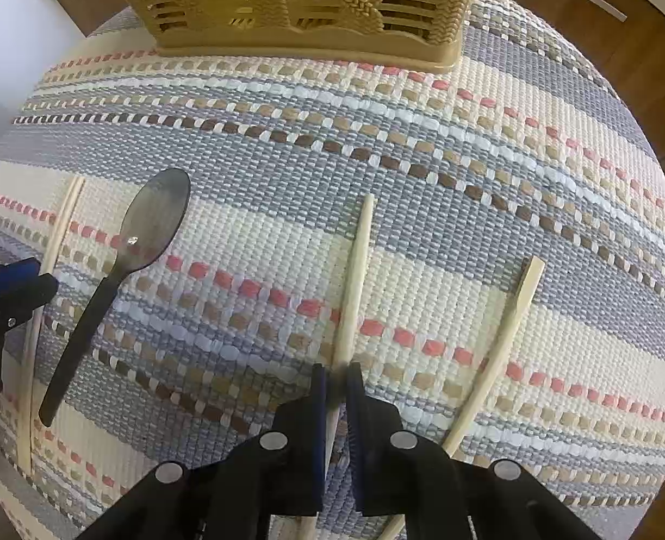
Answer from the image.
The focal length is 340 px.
3D distance between point (105, 386) and point (82, 253)	7.0 centimeters.
3D distance between point (62, 405) and point (126, 107)	17.6 centimeters.
3D distance between point (401, 479) and point (269, 454)	3.2 centimeters.
lens-to-point (406, 99) distance	14.5 centimeters.
sensor-to-point (105, 386) distance	13.0 centimeters.
proximity winner point (401, 479) vs point (62, 405)	Point (401, 479).
which farther point (126, 107) or point (269, 454)	Point (126, 107).
